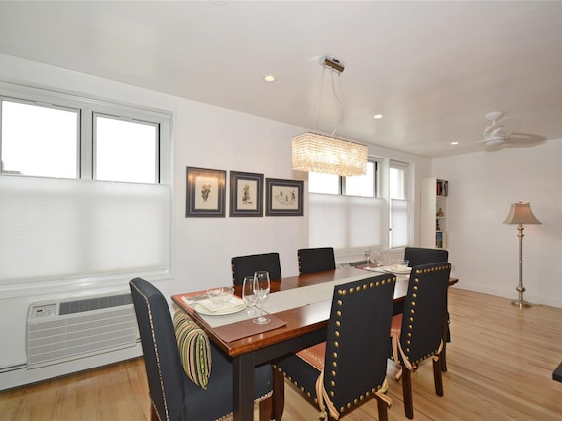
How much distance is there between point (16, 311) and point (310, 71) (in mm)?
2972

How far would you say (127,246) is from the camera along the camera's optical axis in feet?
9.05

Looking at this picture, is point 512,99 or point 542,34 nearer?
point 542,34

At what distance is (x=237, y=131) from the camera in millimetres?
3294

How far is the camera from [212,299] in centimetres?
182

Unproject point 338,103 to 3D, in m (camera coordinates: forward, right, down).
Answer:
(2.98, 0.61, -1.12)

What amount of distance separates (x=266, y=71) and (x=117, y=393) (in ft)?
9.10

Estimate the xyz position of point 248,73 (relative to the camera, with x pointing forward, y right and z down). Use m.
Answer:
(2.38, -0.27, -1.13)

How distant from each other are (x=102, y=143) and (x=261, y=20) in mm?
1910

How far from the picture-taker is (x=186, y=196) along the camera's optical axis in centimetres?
294

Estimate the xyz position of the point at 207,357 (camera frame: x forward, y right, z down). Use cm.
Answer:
(137, -34, 69)

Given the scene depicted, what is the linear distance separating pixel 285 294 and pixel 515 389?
1997 mm

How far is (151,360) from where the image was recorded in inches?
56.5

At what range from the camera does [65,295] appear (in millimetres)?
2469

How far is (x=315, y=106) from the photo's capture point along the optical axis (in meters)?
3.08

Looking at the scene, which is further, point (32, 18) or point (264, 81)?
point (264, 81)

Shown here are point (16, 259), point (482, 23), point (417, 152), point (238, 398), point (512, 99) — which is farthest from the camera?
point (417, 152)

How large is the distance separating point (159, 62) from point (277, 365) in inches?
92.3

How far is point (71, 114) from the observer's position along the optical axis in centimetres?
263

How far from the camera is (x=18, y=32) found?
6.30 ft

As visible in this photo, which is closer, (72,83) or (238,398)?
(238,398)

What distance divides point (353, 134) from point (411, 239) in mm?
2499

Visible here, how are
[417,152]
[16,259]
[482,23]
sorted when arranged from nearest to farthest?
[482,23]
[16,259]
[417,152]
